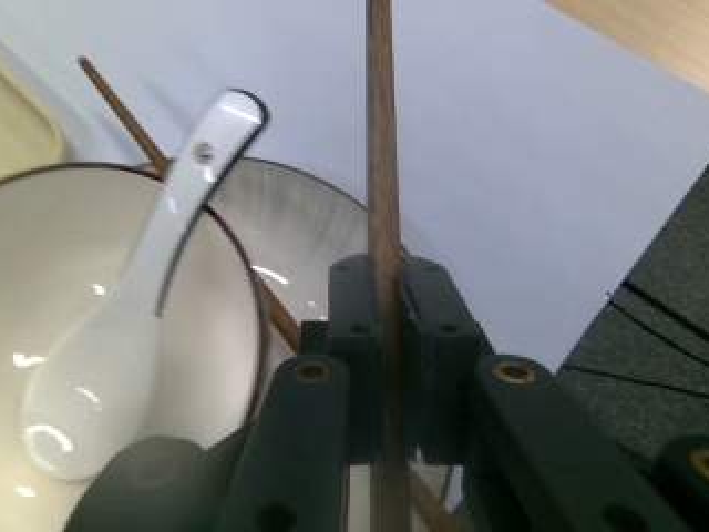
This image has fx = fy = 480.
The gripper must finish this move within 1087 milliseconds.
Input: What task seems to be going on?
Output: The gripper seems to be picking up or moving a thin wooden stick, likely a chopstick, near some dishes.
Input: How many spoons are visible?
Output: One spoon
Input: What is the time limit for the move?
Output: The time limit is 1087 milliseconds.
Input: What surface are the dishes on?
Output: They are on a large white sheet.
Input: How far does the bowl at (5, 333) lie from the point of view of this shot? (in millimeters) Roughly is fine. Write numbers in words.
Output: One hundred fifty-two millimetres
